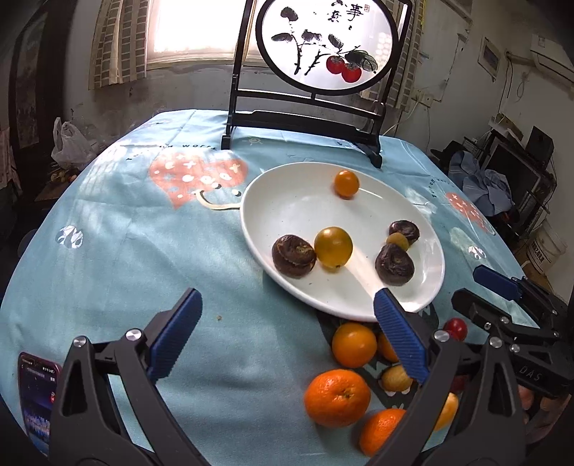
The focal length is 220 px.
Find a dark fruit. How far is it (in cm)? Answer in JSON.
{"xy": [293, 256], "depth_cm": 19.5}
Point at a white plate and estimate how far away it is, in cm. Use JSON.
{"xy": [291, 198], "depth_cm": 29.6}
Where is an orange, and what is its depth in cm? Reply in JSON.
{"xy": [337, 397], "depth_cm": 10.5}
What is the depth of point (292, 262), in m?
0.193
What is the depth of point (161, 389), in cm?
11.0
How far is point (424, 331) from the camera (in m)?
0.070
